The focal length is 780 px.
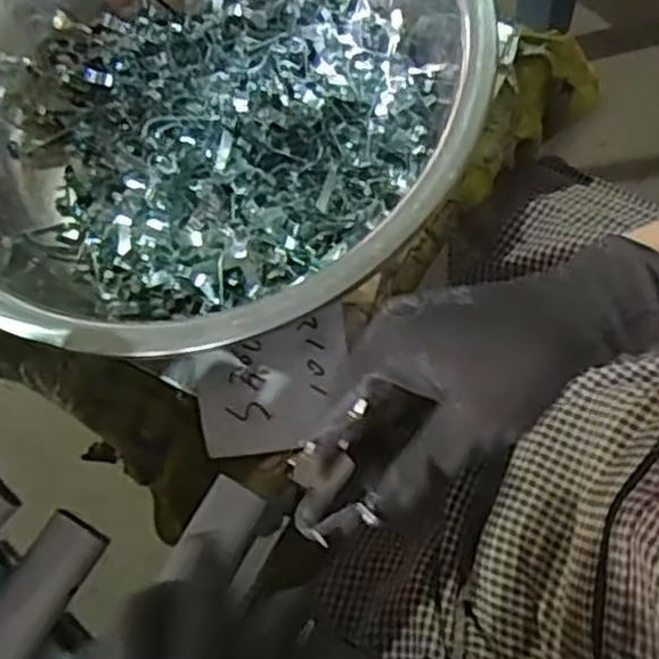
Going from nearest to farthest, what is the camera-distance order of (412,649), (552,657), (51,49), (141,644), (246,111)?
(141,644), (552,657), (412,649), (246,111), (51,49)

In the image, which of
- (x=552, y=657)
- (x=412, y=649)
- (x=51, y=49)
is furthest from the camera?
(x=51, y=49)

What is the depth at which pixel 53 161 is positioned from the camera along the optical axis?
604 mm

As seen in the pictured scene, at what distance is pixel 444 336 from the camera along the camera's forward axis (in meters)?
0.30

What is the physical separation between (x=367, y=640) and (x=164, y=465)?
0.574 feet

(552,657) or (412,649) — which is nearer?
(552,657)

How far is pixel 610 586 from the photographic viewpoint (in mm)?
376

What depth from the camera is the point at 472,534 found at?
0.52 meters

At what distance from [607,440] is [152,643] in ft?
0.98

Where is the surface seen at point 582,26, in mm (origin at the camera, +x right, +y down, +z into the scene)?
(418, -497, 1243)

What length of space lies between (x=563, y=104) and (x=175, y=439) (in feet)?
1.31

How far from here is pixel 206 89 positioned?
0.58 m

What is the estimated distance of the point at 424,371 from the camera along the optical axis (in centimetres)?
30.7

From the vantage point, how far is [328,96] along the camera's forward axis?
556 millimetres

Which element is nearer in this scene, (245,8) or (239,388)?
(239,388)

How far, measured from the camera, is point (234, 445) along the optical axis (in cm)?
51.7

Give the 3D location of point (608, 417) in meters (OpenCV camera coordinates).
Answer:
(0.175, 0.056, 0.468)

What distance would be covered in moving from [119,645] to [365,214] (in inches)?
13.40

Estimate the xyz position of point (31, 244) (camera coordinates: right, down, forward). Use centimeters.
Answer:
(-19.9, -5.7, 56.7)

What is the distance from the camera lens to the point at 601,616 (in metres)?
0.38

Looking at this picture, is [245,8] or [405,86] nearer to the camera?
[405,86]

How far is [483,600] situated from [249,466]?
0.570 feet

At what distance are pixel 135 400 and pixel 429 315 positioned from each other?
29.3 centimetres
